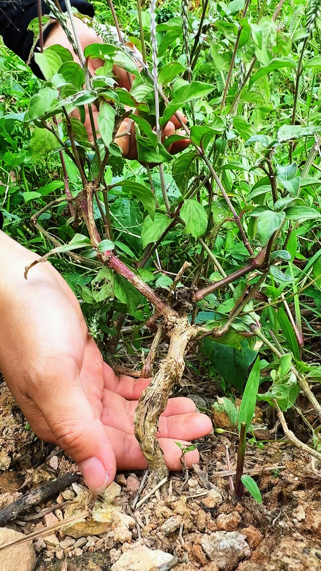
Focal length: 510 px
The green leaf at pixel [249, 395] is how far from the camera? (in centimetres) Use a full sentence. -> The z-distance from the camera to the green leaf at pixel [249, 395] is 37.6 centimetres.
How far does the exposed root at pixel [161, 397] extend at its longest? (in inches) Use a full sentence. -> The object referred to as the exposed root at pixel [161, 397] is roughly 5.0 inches long.
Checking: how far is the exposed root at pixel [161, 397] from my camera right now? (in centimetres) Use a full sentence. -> The camera is separated from the exposed root at pixel [161, 397] by 39.4 centimetres.
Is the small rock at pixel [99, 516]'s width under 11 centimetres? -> Yes.
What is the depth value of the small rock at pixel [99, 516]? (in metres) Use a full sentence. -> From where the picture was taken, the small rock at pixel [99, 516] is about 0.380 metres away.
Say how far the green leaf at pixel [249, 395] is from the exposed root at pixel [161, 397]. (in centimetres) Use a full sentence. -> The actual distance between the green leaf at pixel [249, 395] and the exposed root at pixel [161, 397] is close to 6.8 centimetres.
